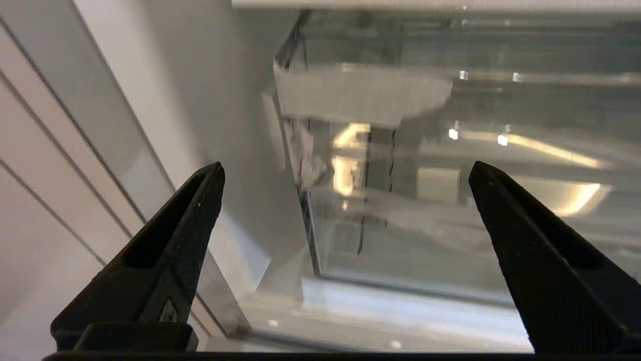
> Could you tell me how far apart point column 308, row 279 and point column 228, row 245 really are, in cm?
~5.3cm
> Could you tell me how far apart point column 352, row 304 and point column 253, row 301 really are, in cm?
~6.1cm
> Could you tell me how far apart point column 331, row 313 and point column 248, row 252 really are, in cm?
~6.1cm
> What distance separates point column 384, row 345 from the camera, in cm?
~20.0cm
> Point column 248, row 252 is how far from the camera, in cm?
~17.7cm
